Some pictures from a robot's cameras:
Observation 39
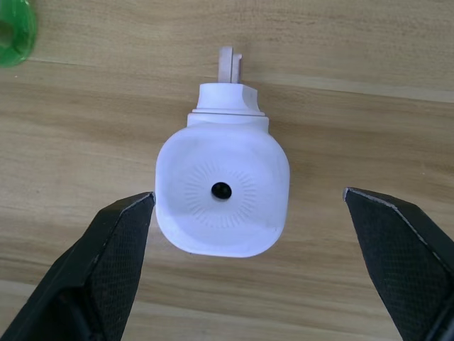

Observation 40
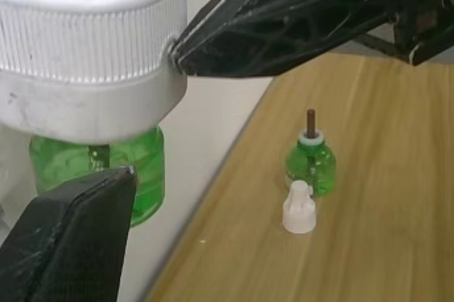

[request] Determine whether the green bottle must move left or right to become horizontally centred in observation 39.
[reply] right
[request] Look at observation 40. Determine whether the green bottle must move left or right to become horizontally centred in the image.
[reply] right
